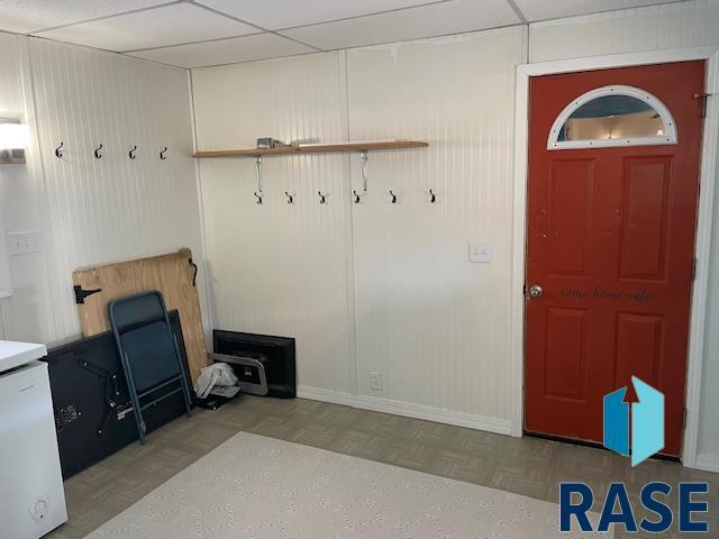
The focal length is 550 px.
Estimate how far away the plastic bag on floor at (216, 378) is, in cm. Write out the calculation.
Edges: (194, 388), (239, 388)
Actual size: about 32.9 cm
Apparent size = 239 - 194 = 45 px
Depth = focal length * actual size / apparent size = 550 * 32.9 / 45 = 402.1 cm
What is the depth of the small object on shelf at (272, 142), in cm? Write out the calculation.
Edges: (256, 144), (287, 144)
Actual size: about 20.4 cm
Apparent size = 287 - 256 = 31 px
Depth = focal length * actual size / apparent size = 550 * 20.4 / 31 = 361.9 cm
